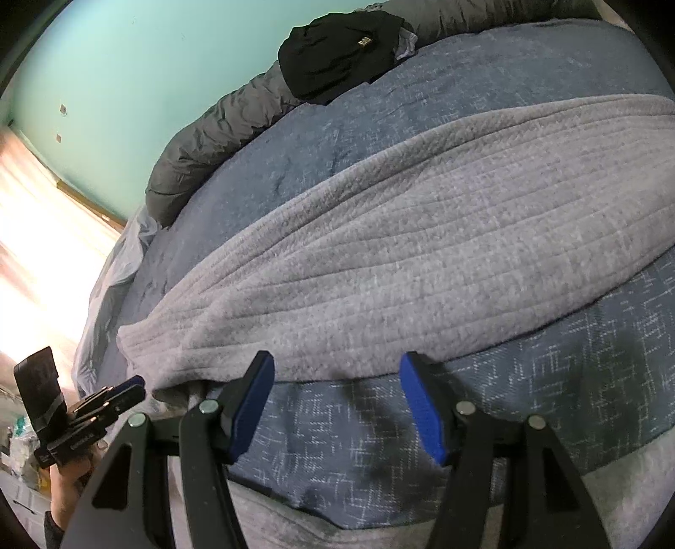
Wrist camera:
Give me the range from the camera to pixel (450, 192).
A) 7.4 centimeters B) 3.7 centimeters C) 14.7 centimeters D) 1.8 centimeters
C
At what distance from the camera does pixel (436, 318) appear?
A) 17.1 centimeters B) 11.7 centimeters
B
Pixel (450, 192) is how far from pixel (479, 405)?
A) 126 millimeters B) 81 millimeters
A
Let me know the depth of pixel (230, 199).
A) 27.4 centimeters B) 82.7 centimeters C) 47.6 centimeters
C
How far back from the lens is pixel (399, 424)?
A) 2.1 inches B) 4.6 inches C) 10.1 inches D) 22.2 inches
B
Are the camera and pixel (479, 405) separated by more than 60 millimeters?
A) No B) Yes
B
